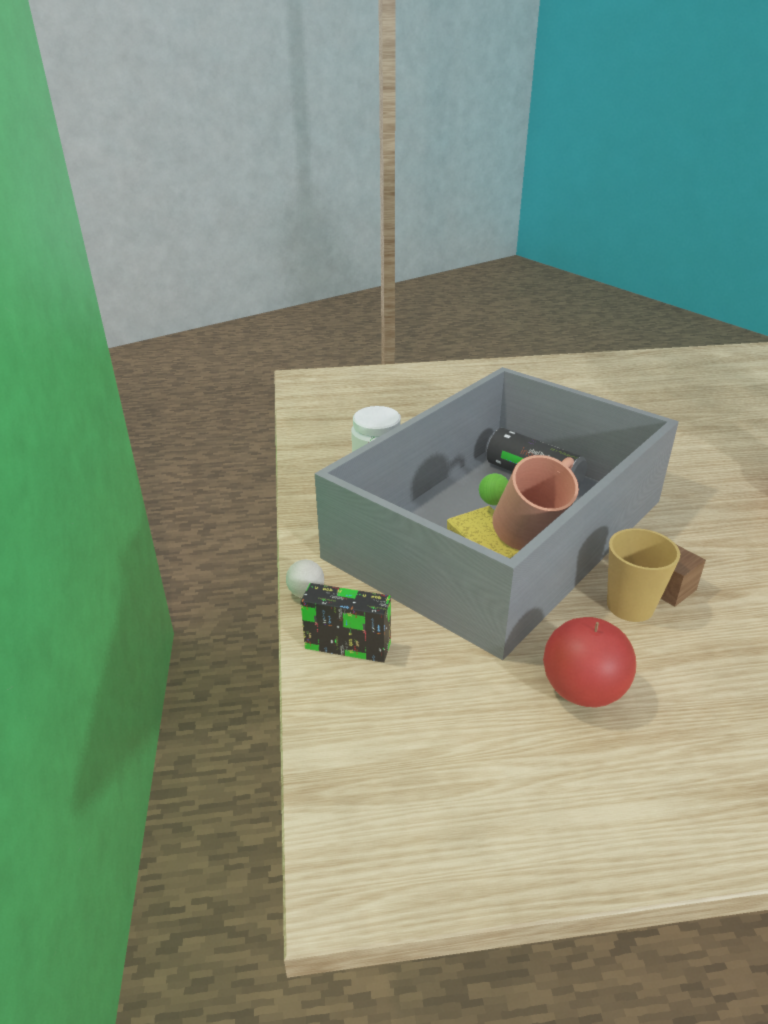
Of the box located at (x=346, y=622) and the mug located at (x=541, y=490), the more remote from the camera is the mug.
Of the point at (x=430, y=952) and the cup located at (x=635, y=582), the lower depth value goes to the point at (x=430, y=952).
Looking through the camera, the point at (x=476, y=455) is about 107.5cm away.
Between the point at (x=694, y=1009) and the ball located at (x=492, y=488), the one that comes first in depth is the ball located at (x=492, y=488).
Judging by eye, the point at (x=359, y=458) is 85.8cm from the camera.
The segment joining the cup located at (x=635, y=582) and the ball located at (x=492, y=488) has a length of 20.0cm.
The vector from the mug located at (x=541, y=490) to the box located at (x=346, y=622) has a length of 29.0cm.
